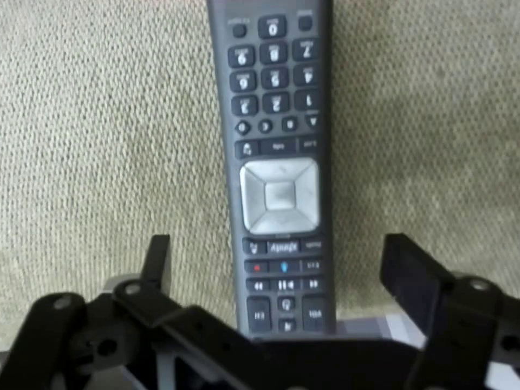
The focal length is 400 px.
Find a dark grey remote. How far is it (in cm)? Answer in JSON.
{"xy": [272, 33], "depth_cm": 16.4}
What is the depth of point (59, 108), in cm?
20.3
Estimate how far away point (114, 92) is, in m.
0.20
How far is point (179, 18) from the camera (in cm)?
19.3
